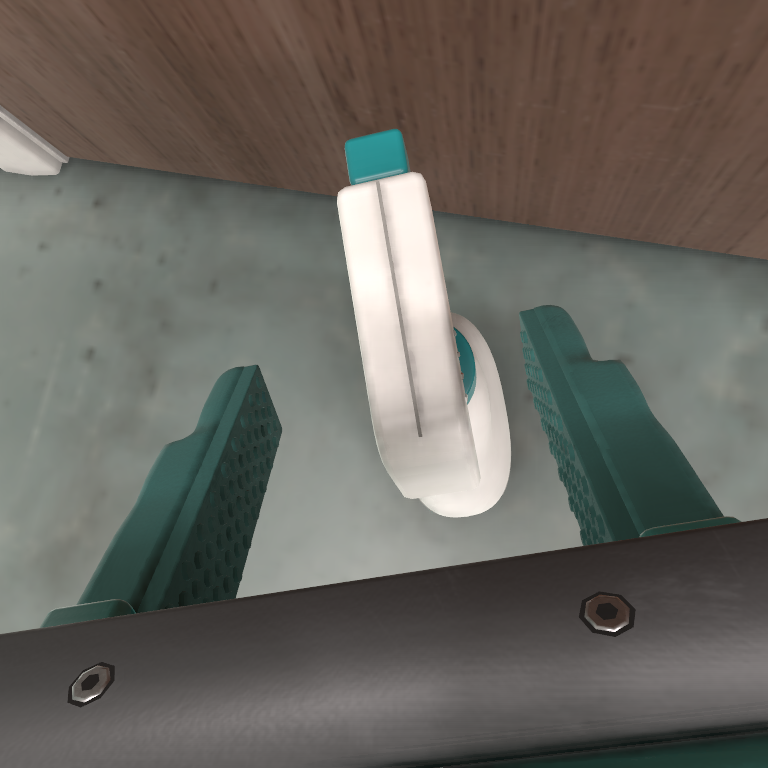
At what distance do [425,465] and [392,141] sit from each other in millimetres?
86

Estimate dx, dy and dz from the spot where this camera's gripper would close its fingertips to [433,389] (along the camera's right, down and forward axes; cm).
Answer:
(1.0, 0.4, 0.3)

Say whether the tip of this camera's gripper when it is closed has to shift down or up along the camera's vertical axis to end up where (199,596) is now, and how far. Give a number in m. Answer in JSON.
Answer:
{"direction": "down", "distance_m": 0.036}

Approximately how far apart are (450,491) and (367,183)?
0.09 meters

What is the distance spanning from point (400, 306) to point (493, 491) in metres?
0.16

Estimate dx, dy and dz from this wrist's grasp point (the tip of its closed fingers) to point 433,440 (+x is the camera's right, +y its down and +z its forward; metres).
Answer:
(0.010, 0.017, 0.004)

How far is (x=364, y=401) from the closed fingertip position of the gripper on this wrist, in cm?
28.0

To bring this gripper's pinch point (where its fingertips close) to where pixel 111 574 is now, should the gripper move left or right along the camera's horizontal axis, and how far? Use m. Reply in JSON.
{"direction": "left", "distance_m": 0.044}

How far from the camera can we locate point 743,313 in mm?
400

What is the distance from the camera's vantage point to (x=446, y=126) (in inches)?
12.83

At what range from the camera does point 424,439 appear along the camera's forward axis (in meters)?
0.16

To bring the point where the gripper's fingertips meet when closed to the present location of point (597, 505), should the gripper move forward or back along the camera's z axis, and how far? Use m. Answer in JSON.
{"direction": "back", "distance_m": 0.066}

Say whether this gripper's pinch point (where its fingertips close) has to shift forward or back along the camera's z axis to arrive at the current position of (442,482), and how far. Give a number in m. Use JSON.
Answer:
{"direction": "forward", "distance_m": 0.022}

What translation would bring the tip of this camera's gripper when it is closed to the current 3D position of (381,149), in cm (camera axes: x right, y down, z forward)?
(-0.3, -6.0, 1.5)

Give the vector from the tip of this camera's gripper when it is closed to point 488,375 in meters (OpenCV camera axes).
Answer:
(0.046, -0.001, 0.141)

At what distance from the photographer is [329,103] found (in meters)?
0.33

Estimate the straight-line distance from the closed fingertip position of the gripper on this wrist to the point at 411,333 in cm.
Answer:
1.2

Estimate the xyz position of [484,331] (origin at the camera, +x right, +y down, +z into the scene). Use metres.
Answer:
(0.068, -0.035, 0.426)

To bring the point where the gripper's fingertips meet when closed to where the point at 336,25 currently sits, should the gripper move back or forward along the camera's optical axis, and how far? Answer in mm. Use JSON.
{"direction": "forward", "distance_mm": 115}

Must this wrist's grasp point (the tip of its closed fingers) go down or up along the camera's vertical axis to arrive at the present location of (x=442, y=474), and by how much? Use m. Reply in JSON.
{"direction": "down", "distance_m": 0.027}
